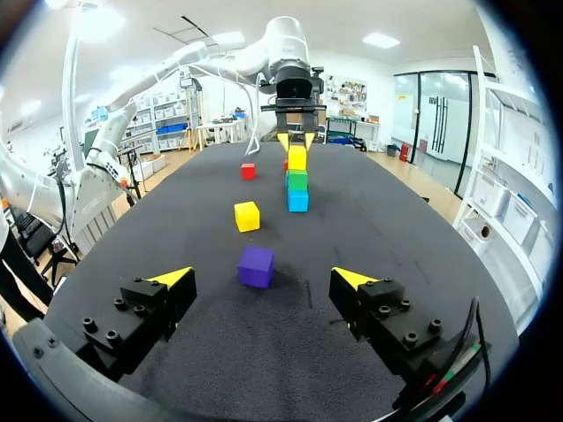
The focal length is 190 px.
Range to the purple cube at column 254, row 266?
16.8 centimeters
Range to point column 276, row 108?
33.8 centimeters
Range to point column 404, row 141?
386.9 centimeters
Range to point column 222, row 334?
13.1 centimeters
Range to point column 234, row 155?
62.1 centimeters
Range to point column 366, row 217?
30.3 centimeters
